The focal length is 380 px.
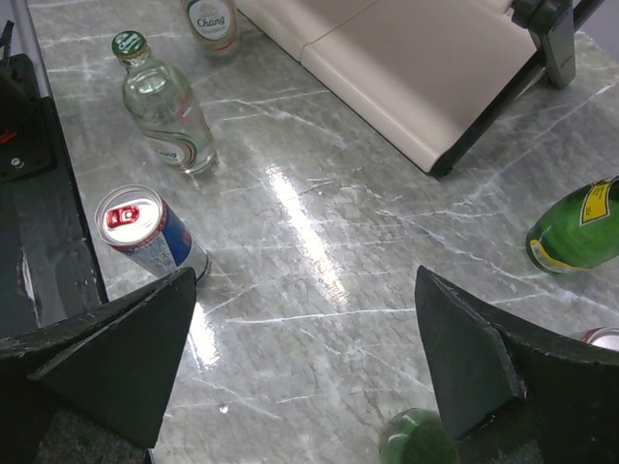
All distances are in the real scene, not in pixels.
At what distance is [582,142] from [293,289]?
396 mm

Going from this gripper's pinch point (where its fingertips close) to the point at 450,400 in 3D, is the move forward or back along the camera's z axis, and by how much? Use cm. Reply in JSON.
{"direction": "back", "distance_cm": 4.1}

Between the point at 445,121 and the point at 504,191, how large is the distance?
10.7cm

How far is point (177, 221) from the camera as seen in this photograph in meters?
0.32

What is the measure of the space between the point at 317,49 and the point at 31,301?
440 mm

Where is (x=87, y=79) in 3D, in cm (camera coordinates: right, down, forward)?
(-31.2, -20.5, 51.3)

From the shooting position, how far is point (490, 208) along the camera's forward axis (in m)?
0.43

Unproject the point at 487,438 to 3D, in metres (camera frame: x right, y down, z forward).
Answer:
(0.038, 0.046, 0.084)

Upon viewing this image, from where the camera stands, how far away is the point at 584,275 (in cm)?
40.0

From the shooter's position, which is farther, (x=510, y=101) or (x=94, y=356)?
(x=510, y=101)

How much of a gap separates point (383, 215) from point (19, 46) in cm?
56.5

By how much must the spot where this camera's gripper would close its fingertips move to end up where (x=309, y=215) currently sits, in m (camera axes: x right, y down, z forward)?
(-0.002, -0.035, 0.281)

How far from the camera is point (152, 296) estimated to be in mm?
112

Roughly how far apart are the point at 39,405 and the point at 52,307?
39.7 cm

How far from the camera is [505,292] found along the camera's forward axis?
1.292 feet

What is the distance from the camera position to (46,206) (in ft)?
1.43

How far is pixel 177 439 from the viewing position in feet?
1.14

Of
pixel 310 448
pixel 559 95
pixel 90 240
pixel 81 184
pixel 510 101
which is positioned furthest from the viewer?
pixel 559 95

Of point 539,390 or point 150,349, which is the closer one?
point 539,390

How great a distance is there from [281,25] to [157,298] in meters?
0.49

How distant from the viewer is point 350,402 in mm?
357

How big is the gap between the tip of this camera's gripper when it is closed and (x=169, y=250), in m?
0.20

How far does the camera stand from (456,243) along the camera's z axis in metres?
0.42

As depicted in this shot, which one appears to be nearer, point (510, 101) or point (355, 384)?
point (355, 384)

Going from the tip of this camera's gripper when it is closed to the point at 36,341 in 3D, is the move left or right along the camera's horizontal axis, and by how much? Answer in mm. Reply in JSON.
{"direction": "left", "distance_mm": 52}

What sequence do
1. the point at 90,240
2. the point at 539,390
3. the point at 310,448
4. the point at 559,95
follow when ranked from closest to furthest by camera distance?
1. the point at 539,390
2. the point at 310,448
3. the point at 90,240
4. the point at 559,95

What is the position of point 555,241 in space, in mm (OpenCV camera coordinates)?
(226, 11, 357)
